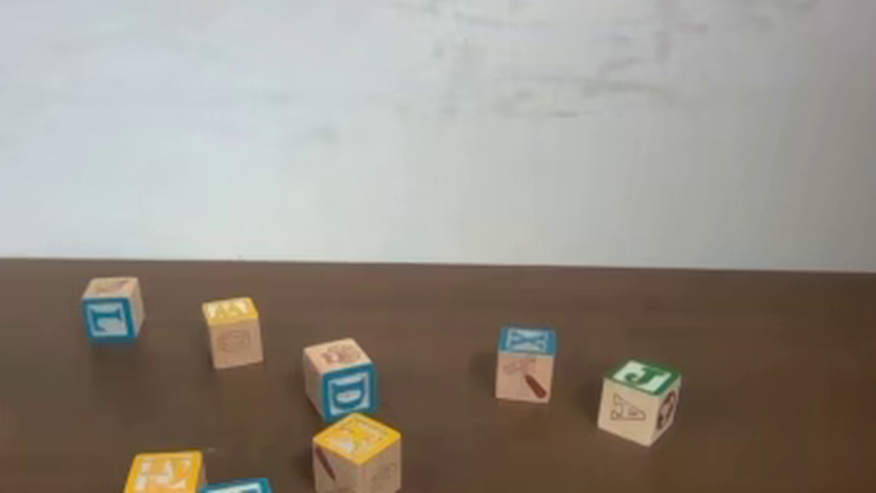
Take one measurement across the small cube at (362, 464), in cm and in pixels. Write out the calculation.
Real size: about 4.0 cm
Edge pixels: (314, 464), (401, 464)
Size in the image = 401 - 314 = 87 px
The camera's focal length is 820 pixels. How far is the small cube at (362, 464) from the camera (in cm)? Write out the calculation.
Depth = focal length * real size / size in the image = 820 * 4.0 / 87 = 37.7 cm
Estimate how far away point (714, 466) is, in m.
0.40
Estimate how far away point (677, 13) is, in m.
0.53
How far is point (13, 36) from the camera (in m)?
0.56
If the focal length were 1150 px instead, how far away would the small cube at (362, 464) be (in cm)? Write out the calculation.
Depth = focal length * real size / size in the image = 1150 * 4.0 / 87 = 52.9 cm
